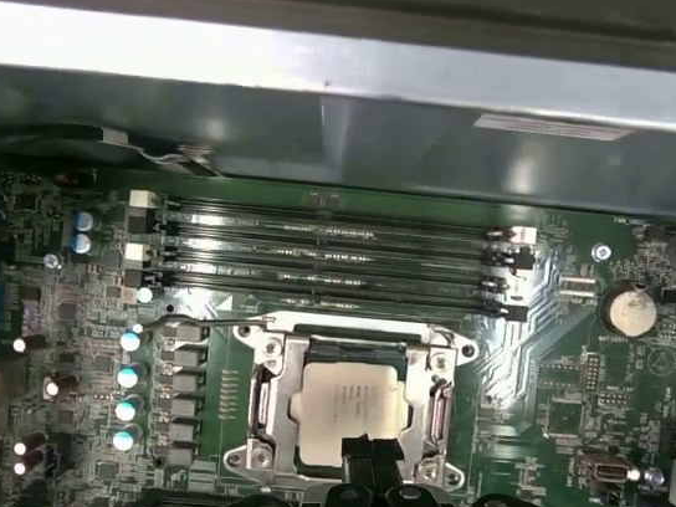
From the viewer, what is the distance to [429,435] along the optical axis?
0.203 meters

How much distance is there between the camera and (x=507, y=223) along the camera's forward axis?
0.207m

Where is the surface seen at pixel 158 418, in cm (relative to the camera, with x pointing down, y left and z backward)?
(7.1, 7.7, -20.8)

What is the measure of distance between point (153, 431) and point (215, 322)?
55mm

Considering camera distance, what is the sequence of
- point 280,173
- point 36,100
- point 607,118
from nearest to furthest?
point 607,118, point 36,100, point 280,173

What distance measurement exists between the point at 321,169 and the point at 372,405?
0.320ft

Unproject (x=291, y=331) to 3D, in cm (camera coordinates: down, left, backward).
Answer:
(3.3, 2.0, -20.6)

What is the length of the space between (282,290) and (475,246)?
8.3 cm

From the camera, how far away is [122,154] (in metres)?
0.187

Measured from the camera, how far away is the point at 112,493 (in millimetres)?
209

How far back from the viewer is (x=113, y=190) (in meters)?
0.208

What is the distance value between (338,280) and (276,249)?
0.095 feet

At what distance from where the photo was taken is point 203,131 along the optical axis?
0.148 meters

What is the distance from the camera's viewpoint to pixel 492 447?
0.688 ft

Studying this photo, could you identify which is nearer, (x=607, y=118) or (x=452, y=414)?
(x=607, y=118)

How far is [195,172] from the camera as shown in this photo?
208mm

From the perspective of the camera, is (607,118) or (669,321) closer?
(607,118)
